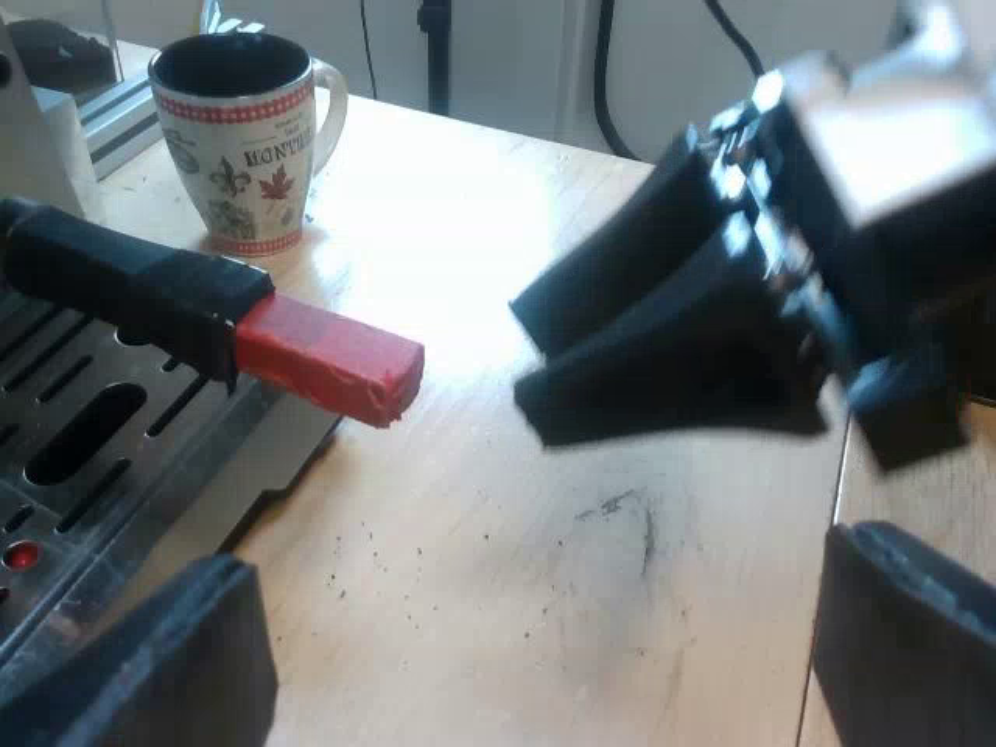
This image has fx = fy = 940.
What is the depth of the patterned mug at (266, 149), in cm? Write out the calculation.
True size ~ 11.5 cm
Edges: (234, 33), (292, 244)
Size in the image = sqrt((292 - 234)**2 + (244 - 33)**2) = 219 px
Depth = focal length * true size / size in the image = 940 * 11.5 / 219 = 49.4 cm
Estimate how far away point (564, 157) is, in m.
0.64
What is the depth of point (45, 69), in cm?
62.8
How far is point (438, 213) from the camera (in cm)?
57.9
